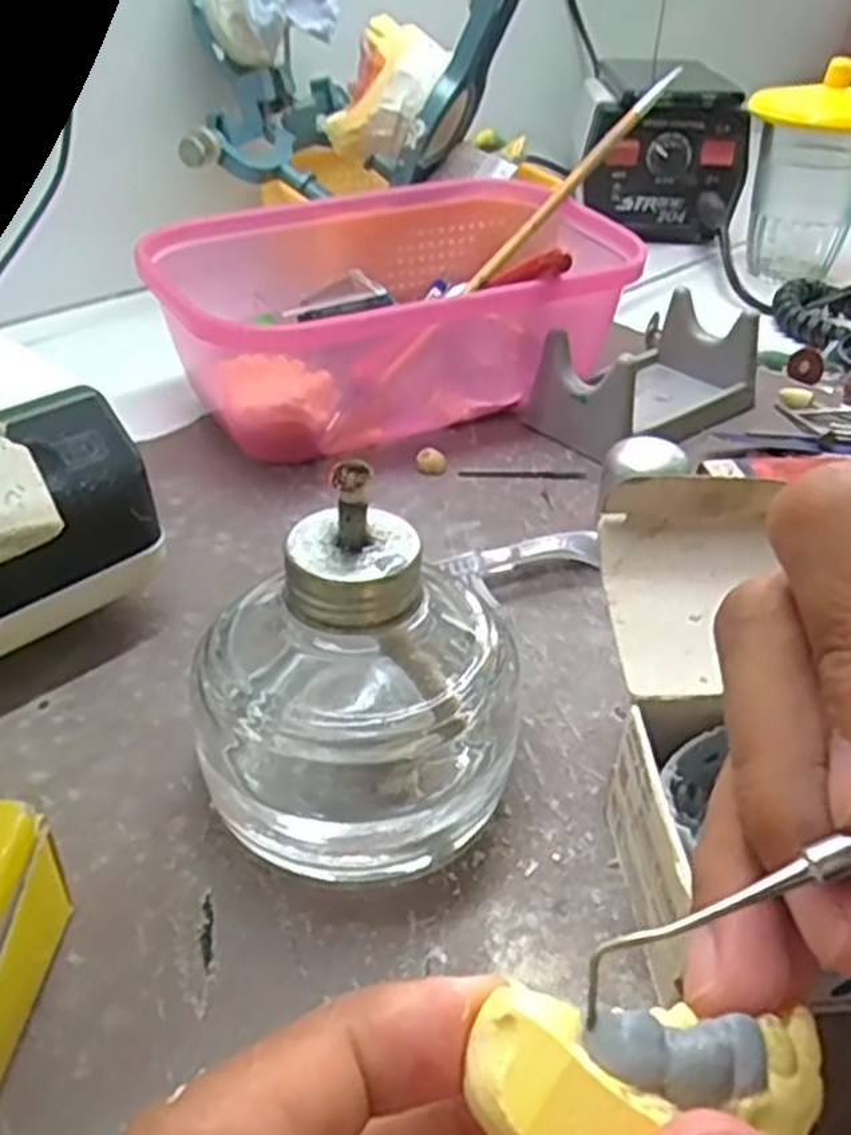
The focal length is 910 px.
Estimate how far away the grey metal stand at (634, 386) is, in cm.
38.4
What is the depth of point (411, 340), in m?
0.362
